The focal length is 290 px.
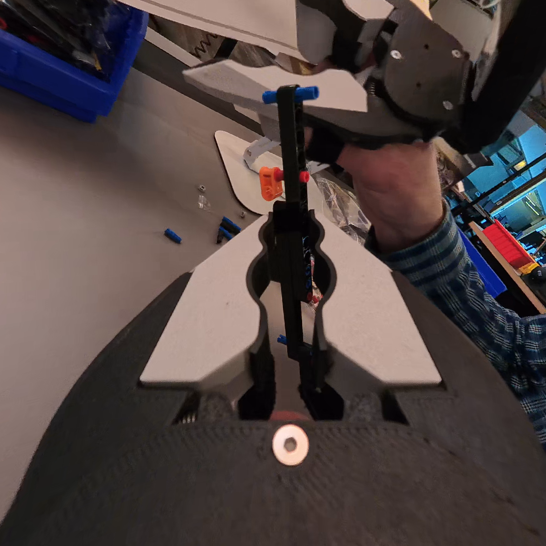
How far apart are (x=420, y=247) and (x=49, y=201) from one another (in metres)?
0.288

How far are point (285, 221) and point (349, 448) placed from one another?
0.097m

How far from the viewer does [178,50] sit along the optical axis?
512 millimetres

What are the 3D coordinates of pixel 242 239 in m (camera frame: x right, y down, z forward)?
(-0.011, -0.014, 0.112)

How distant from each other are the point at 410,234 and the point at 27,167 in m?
0.305

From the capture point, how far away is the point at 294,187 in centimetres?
12.3

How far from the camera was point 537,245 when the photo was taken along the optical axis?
4.387m

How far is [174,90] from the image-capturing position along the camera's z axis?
42.1 centimetres

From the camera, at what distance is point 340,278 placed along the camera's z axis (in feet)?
0.297

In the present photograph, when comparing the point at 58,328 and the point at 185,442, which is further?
the point at 58,328

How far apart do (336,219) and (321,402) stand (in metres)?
0.331

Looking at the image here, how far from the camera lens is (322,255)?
101 millimetres

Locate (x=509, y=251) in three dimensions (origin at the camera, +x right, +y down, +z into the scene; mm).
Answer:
(1411, -134, 1595)

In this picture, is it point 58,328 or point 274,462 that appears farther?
point 58,328

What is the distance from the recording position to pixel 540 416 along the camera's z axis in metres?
0.259

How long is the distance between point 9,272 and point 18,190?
0.067 m

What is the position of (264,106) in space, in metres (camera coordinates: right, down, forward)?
(-0.004, -0.092, 0.149)

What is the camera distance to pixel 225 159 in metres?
0.396

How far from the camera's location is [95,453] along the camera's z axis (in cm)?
5.8

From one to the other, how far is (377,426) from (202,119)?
0.472 meters
